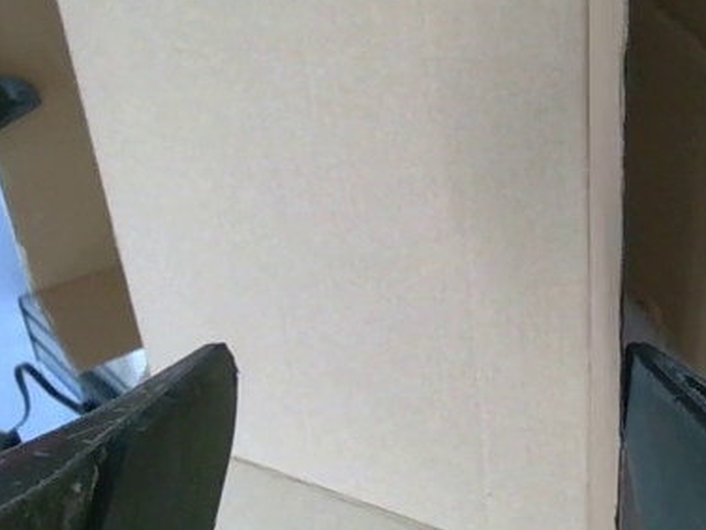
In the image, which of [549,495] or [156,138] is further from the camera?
[156,138]

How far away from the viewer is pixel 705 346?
0.565 ft

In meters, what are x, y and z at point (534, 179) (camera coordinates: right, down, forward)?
(0.038, -0.018, 0.165)

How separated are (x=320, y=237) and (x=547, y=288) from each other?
0.064 metres

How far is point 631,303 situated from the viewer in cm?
18.6

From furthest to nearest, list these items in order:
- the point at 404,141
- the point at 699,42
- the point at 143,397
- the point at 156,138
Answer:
the point at 156,138
the point at 404,141
the point at 699,42
the point at 143,397

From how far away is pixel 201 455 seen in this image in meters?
0.129

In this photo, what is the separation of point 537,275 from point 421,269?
3.1cm

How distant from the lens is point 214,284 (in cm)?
24.4

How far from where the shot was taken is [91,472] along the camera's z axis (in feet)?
0.302

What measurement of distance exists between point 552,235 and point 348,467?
10.5cm

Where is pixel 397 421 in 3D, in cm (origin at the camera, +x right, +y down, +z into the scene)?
(1.3, 4.2, 21.9)

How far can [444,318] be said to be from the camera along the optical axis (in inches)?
7.67

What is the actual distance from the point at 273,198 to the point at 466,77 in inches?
2.74

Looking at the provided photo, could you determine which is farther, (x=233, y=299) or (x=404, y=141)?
(x=233, y=299)

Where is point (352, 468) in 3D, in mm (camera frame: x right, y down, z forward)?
(1, 59, 237)

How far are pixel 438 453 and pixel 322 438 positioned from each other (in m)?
0.041

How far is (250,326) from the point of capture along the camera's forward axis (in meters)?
0.241

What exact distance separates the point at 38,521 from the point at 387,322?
13.4 cm

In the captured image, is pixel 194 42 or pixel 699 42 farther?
pixel 194 42

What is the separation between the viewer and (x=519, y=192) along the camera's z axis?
168 mm

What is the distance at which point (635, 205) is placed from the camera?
0.176 meters

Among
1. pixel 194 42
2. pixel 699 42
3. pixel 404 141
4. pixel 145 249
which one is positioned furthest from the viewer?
pixel 145 249
